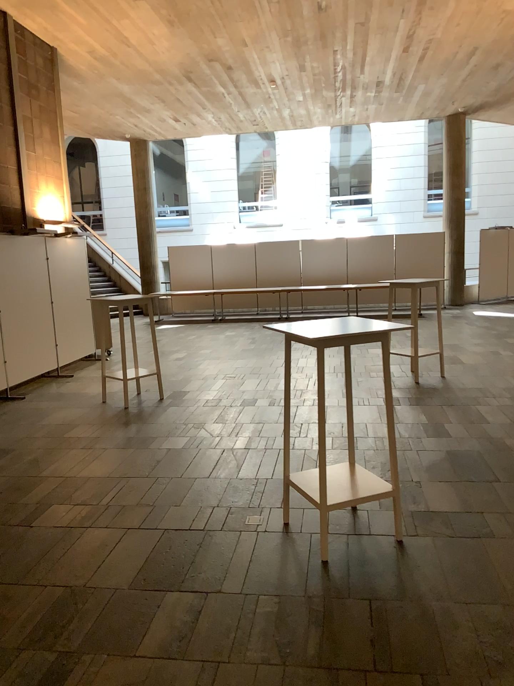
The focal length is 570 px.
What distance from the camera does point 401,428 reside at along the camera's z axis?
4926 mm

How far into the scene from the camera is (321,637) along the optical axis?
2.34m

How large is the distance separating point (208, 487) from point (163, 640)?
1.55 metres

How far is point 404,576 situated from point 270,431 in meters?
2.32

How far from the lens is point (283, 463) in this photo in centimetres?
326

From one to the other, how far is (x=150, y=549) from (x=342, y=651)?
1.26m

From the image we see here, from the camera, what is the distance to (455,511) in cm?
337

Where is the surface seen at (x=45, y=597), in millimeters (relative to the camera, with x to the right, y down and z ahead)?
(-995, 1239, 2697)

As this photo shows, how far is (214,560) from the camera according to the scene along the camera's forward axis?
9.78 feet

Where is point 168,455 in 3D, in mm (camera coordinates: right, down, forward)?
(-694, 955, 4539)

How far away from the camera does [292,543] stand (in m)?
3.12

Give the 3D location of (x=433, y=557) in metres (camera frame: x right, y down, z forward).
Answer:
(0.90, 1.13, 2.90)

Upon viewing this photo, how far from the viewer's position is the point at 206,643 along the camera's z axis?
2.34 m

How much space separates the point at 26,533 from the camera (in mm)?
3328

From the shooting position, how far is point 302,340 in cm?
293

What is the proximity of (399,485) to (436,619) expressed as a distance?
53.7 inches
